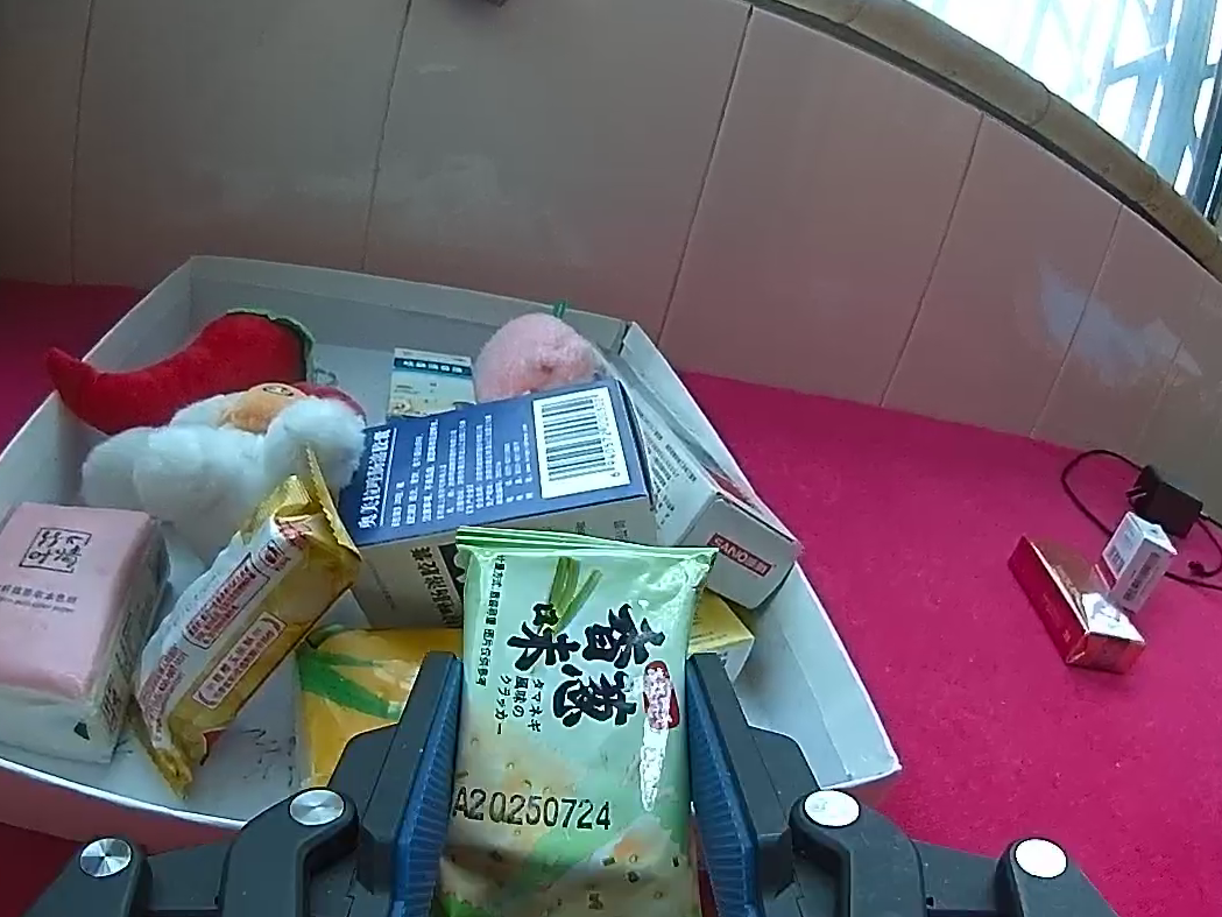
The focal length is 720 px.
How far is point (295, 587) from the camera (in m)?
0.148
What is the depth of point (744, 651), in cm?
21.9
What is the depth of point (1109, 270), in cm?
49.0
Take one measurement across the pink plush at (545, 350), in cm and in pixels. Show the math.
Actual size: about 5.2 cm
Edges: (473, 366), (589, 341)
Size in pixels = sqrt((589 - 473)^2 + (366 - 341)^2) = 119 px
